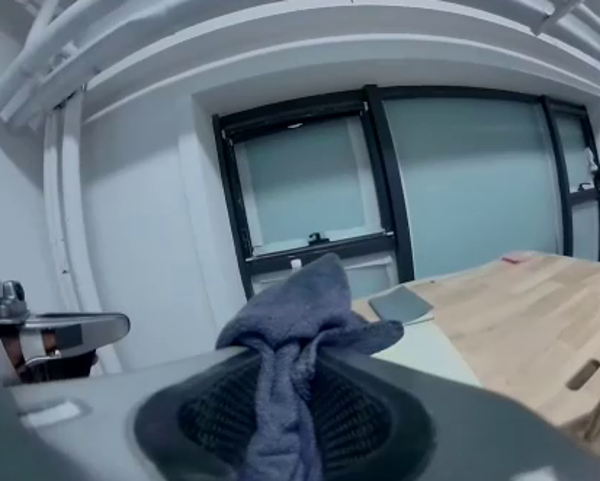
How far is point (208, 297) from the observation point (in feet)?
3.117

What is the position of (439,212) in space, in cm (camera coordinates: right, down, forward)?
(87.1, -16.9, 124.7)

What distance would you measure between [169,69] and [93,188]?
775 mm

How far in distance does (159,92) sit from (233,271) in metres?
1.021

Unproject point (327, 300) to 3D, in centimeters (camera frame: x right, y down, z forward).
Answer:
(1.4, 2.9, 10.6)

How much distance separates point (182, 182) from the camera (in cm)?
91.5

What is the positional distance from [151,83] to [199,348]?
1.416m

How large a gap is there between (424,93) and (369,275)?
1220 mm

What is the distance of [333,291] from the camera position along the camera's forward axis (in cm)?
11.0

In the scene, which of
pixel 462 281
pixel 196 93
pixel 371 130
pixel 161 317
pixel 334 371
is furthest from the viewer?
pixel 371 130

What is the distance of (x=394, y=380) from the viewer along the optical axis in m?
0.067

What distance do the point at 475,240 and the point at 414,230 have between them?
480mm

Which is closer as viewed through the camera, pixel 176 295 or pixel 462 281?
pixel 462 281

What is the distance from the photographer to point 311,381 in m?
0.093

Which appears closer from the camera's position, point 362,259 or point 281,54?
point 281,54

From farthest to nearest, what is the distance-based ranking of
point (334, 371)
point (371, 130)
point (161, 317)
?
point (371, 130), point (161, 317), point (334, 371)

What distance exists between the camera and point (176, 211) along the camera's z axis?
0.928 meters

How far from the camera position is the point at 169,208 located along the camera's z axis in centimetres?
92.8

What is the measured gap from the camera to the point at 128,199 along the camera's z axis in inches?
36.57

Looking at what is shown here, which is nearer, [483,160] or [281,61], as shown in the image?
[281,61]

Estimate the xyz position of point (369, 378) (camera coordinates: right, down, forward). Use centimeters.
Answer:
(2.6, 5.0, 7.1)

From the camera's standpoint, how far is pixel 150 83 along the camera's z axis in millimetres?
868

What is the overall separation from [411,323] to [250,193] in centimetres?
105.6
